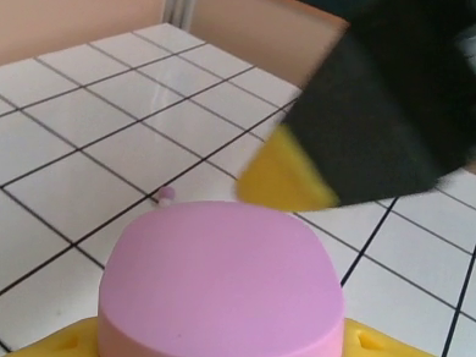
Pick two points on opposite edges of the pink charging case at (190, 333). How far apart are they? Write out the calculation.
Real size ≈ 3.5 cm
Opposite edges: (98, 333), (343, 333)
Apparent size = 343 − 98 = 245 px
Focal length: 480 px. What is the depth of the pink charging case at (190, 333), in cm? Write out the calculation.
Depth = focal length × real size / apparent size = 480 × 3.5 / 245 = 6.9 cm
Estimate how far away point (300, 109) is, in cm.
16.0
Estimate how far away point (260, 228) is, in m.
0.088
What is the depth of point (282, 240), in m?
0.085
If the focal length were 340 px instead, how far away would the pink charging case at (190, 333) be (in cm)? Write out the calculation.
Depth = focal length × real size / apparent size = 340 × 3.5 / 245 = 4.9 cm
